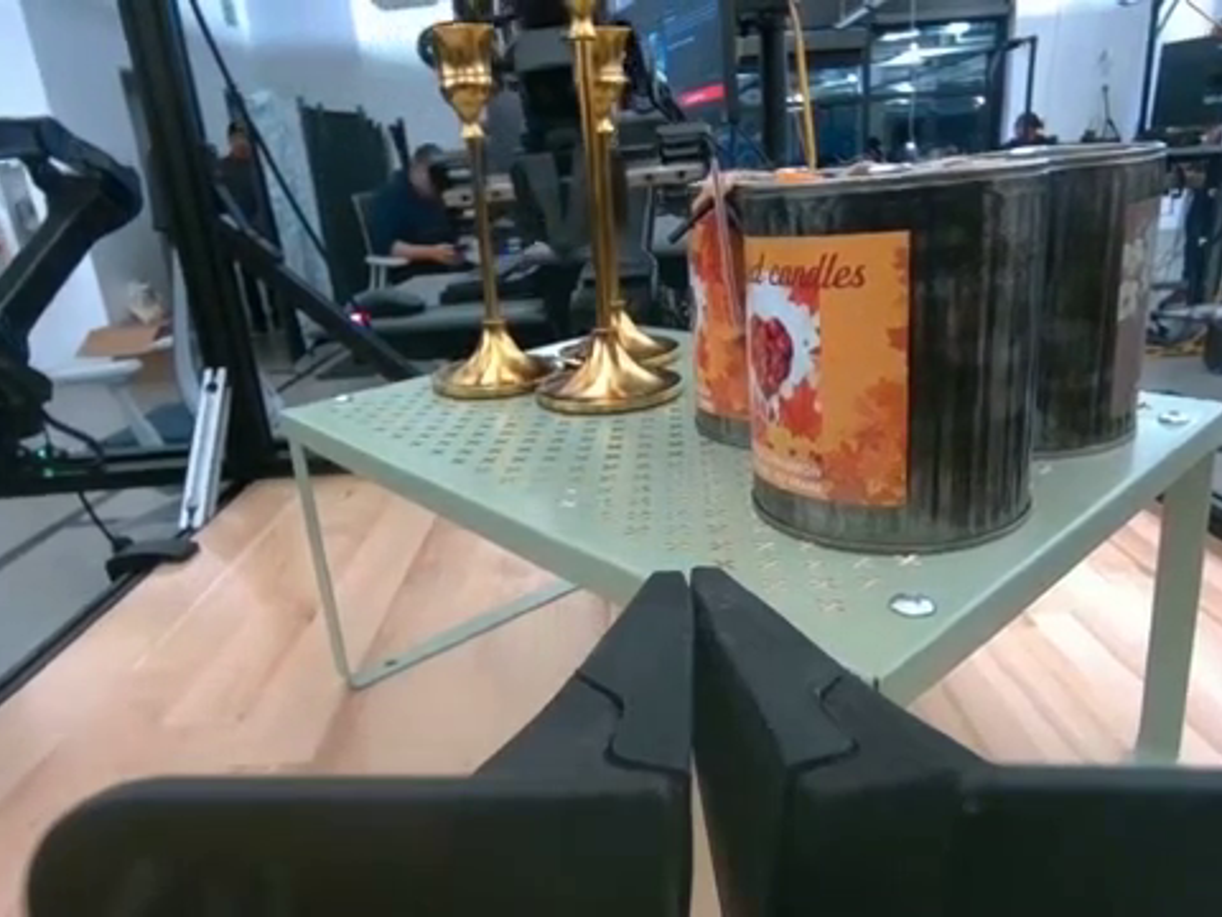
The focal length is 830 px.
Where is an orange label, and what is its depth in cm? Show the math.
Location: (828, 281)
Opposite edges: (827, 238), (827, 500)
Apparent size = 500 - 238 = 262 px
Actual size: about 5.8 cm
Distance = focal length * actual size / apparent size = 830 * 5.8 / 262 = 18.4 cm
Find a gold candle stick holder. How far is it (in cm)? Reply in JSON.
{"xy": [500, 373], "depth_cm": 39.1}
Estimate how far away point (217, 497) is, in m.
0.739
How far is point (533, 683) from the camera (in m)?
0.432
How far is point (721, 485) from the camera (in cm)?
26.0
